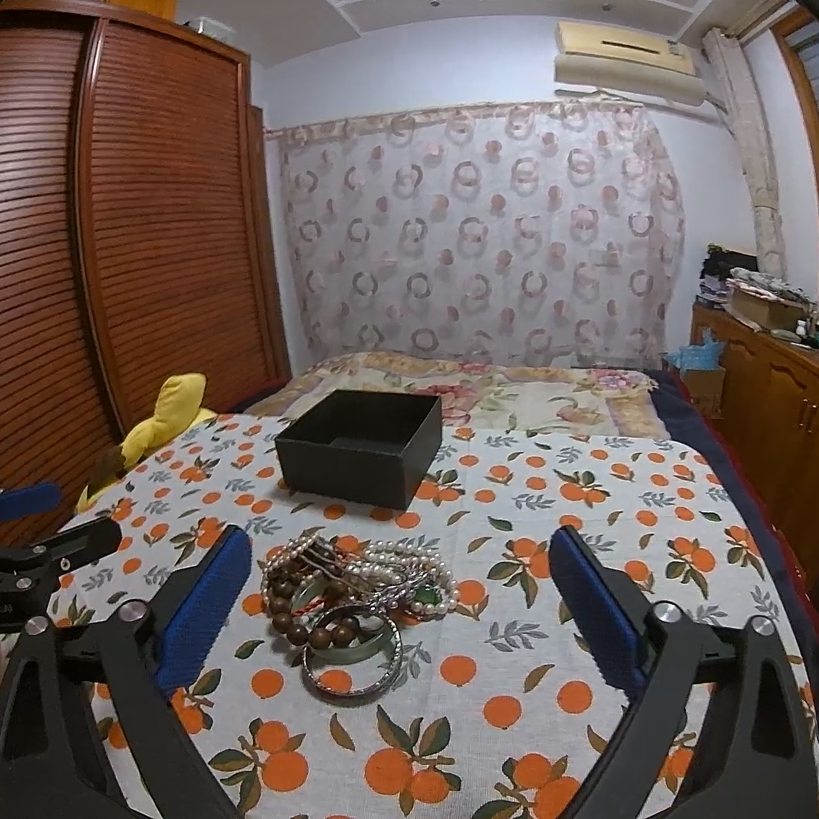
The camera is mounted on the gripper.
Which way the yellow plush toy moves to reach the box near (x=389, y=428), left or right in the image: right.
Pushing the yellow plush toy to the box near (x=389, y=428) moves it, in depth from the camera, closer
